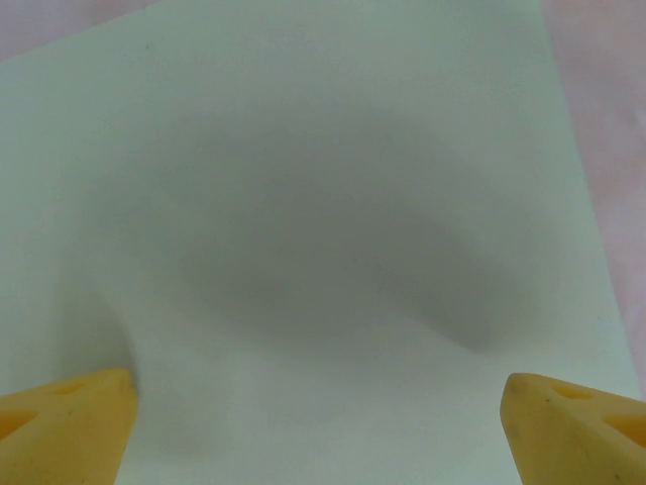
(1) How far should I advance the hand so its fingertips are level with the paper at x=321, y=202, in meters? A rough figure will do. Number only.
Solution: 0.02
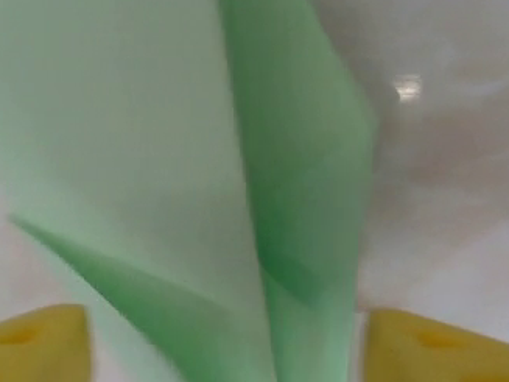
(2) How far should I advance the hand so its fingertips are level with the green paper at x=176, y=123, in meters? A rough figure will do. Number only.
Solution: 0.06
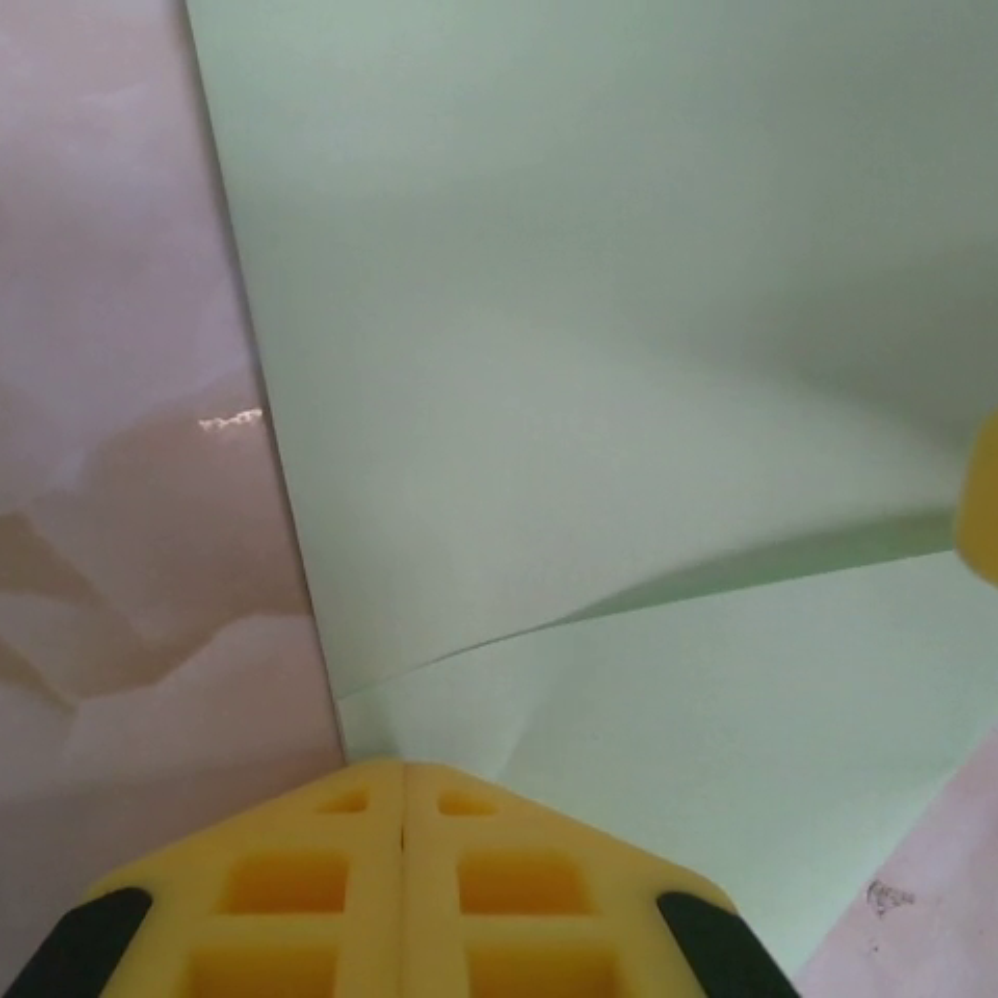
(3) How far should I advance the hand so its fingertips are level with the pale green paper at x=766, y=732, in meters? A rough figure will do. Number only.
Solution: 0.02
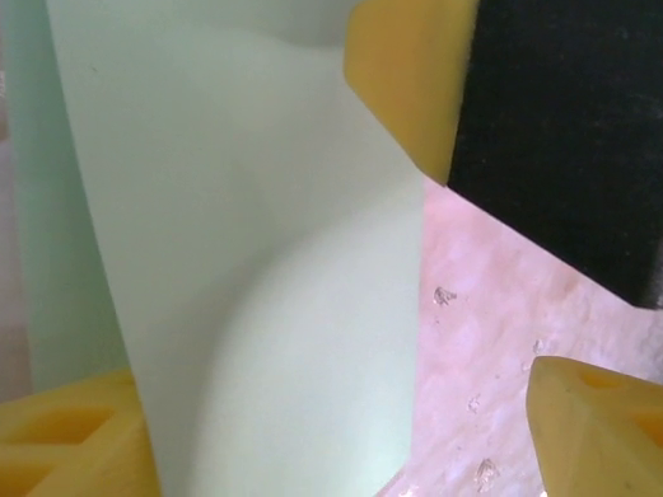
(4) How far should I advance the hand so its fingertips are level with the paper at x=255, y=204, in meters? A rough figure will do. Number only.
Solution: 0.03
